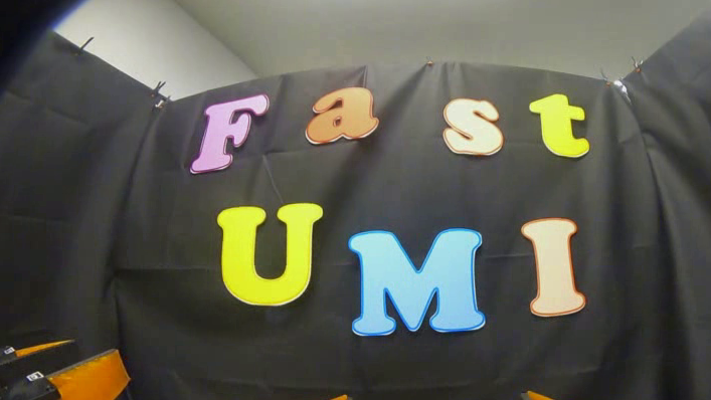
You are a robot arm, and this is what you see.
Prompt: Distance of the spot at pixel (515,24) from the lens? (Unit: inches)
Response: 66.0

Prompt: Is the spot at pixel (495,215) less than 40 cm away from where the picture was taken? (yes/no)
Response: No

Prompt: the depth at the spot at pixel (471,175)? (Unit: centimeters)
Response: 91.1

